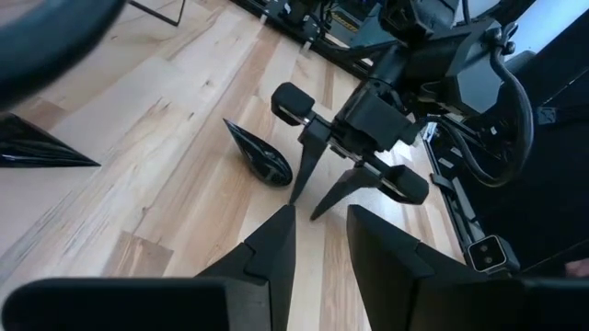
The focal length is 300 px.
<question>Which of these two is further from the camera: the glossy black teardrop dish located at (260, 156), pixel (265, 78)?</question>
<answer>pixel (265, 78)</answer>
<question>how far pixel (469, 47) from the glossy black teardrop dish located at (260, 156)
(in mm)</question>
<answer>214 millimeters</answer>
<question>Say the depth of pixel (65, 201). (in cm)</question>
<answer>21.2 centimeters</answer>
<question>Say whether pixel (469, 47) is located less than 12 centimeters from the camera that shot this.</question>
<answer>no</answer>
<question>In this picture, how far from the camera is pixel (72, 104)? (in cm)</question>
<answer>26.8 centimeters</answer>
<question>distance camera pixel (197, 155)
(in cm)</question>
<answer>30.3 centimeters</answer>
